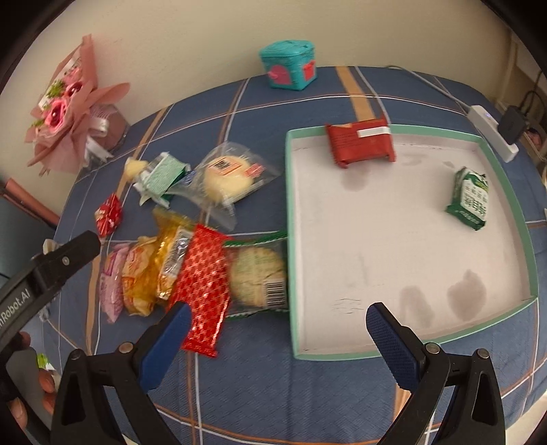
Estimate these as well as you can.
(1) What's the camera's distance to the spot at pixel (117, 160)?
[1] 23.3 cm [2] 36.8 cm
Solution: 2
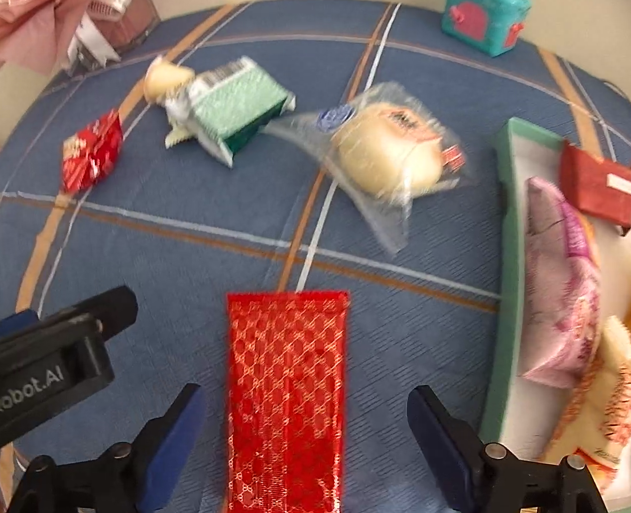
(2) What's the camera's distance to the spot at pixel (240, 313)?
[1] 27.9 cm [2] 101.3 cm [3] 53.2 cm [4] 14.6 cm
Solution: 4
